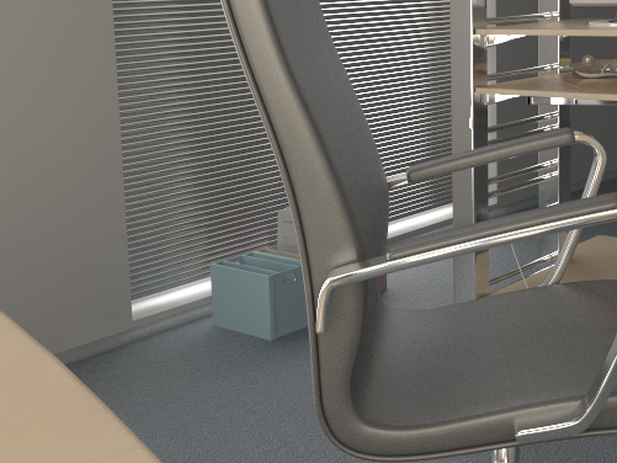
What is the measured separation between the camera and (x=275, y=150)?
1286 millimetres

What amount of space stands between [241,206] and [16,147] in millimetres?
944

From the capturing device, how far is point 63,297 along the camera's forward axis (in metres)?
3.07

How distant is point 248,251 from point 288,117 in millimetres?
2436

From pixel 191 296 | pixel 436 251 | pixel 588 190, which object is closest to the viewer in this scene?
pixel 436 251

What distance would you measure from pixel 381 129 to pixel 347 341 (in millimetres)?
2881

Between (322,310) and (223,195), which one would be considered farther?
(223,195)

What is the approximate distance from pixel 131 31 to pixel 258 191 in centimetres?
76

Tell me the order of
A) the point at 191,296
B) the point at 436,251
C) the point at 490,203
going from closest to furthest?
the point at 436,251 → the point at 191,296 → the point at 490,203

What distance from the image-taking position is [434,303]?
11.5ft

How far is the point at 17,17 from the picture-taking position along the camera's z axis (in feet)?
9.31

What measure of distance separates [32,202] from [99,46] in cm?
48

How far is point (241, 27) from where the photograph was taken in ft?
4.12

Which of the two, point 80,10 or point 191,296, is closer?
point 80,10

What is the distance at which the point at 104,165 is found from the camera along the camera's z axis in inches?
123

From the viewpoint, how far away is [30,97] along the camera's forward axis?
2.90 meters

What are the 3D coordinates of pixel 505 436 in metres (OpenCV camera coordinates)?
(0.24, 0.25, 1.33)

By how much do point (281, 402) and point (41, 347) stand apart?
6.02 feet

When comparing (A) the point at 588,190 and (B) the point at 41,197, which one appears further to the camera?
(B) the point at 41,197

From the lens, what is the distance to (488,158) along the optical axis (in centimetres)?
174

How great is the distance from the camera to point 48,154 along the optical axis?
2969 mm

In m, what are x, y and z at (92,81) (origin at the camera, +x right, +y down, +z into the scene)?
(-0.60, -0.42, 3.04)

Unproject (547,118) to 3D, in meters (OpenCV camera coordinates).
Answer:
(0.73, -0.34, 3.30)
